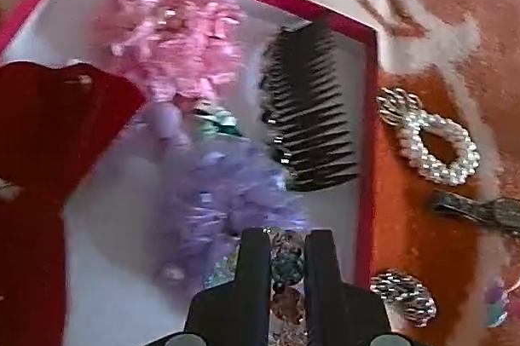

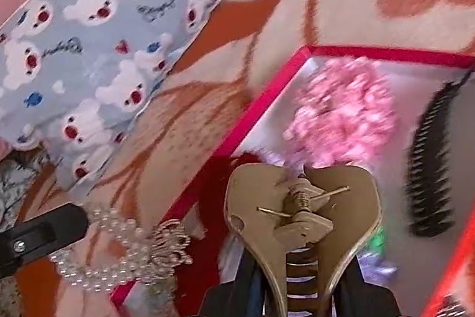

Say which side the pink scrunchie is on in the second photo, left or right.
right
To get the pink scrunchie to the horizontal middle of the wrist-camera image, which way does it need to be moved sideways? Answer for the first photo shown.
right
